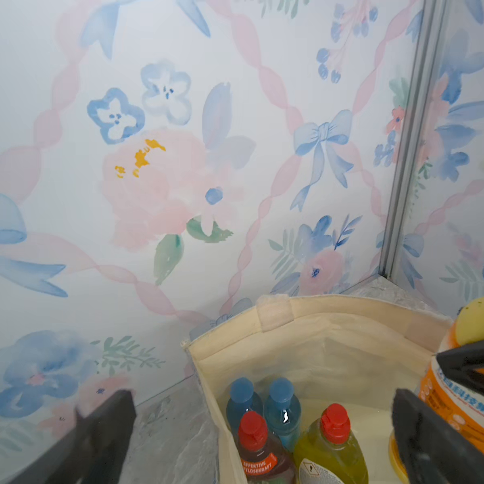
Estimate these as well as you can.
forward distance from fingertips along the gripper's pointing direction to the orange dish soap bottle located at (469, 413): 3.9 centimeters
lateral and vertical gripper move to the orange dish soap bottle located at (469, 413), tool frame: right 12.3 centimeters and down 6.8 centimeters
